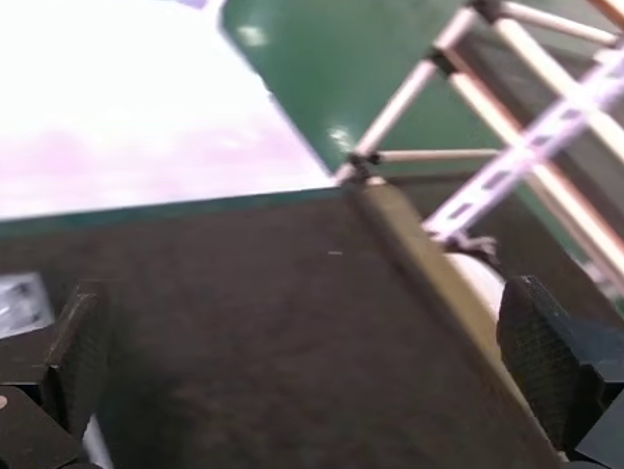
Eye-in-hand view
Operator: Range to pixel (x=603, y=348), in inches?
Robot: Pixel (x=603, y=348) sits about 4.9 inches away.
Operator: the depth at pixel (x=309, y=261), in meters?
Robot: 0.438 meters.
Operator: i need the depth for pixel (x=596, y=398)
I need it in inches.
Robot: Approximately 4.6 inches.
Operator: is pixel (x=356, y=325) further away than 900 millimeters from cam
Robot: no
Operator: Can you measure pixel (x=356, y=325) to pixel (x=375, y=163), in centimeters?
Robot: I'd say 93.9 centimeters.
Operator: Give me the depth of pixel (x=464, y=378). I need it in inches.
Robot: 17.6 inches from the camera.
